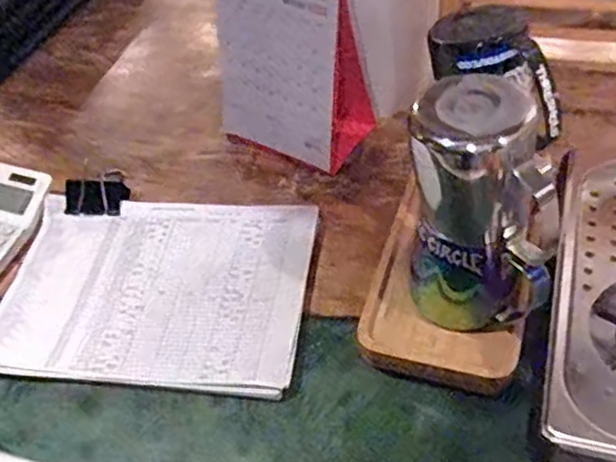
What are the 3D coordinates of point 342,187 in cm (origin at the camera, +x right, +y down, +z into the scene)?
(3.9, -4.7, 74.8)

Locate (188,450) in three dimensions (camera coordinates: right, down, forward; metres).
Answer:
(-0.100, 0.185, 0.569)

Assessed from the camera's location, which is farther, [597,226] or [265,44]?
[265,44]

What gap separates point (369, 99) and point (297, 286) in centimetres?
24.5

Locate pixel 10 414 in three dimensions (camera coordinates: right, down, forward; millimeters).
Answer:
(-264, 165, 612)

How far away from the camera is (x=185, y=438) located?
0.576 meters

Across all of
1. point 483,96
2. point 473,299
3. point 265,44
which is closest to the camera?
point 483,96

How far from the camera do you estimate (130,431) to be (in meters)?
0.588

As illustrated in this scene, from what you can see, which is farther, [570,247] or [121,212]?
[121,212]

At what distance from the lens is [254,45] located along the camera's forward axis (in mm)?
728

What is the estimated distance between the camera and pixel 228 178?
77.6cm

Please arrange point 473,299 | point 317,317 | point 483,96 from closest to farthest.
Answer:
point 483,96, point 473,299, point 317,317

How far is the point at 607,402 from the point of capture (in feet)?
1.631

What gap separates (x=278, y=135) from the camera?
75.4 centimetres

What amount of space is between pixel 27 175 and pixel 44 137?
11.4 centimetres

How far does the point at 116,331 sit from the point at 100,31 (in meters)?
0.531

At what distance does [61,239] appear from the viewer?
730 millimetres

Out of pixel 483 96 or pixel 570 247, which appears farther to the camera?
pixel 570 247

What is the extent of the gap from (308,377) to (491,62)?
11.74 inches

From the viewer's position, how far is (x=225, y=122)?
0.802m

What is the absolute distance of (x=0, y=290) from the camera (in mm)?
701

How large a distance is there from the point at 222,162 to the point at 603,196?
416 millimetres

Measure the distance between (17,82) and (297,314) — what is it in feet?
1.888
